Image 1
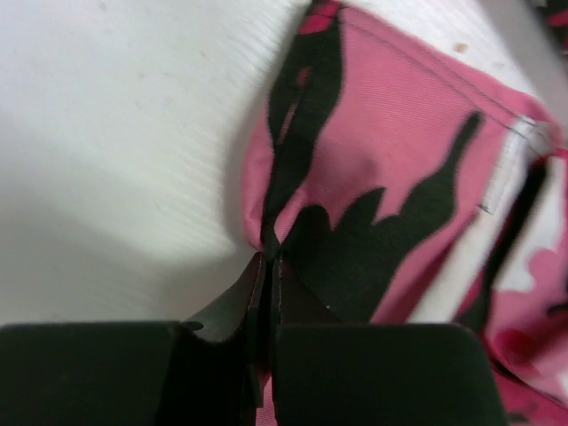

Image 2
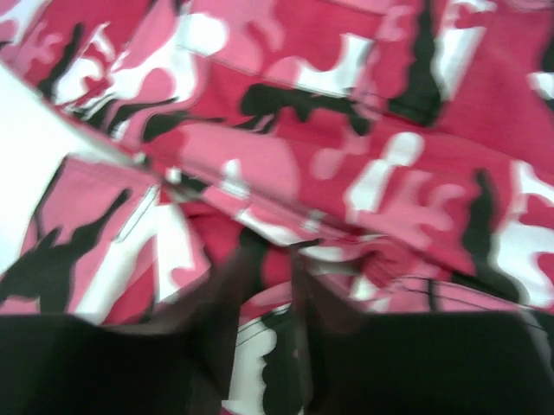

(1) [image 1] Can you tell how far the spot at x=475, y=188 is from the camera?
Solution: 146 mm.
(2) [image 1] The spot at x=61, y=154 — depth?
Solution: 129 mm.
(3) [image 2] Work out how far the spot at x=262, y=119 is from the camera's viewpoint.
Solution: 249 mm.
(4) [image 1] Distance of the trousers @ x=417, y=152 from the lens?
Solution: 139 mm.
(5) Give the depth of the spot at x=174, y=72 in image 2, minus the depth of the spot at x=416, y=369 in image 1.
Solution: 254 mm.
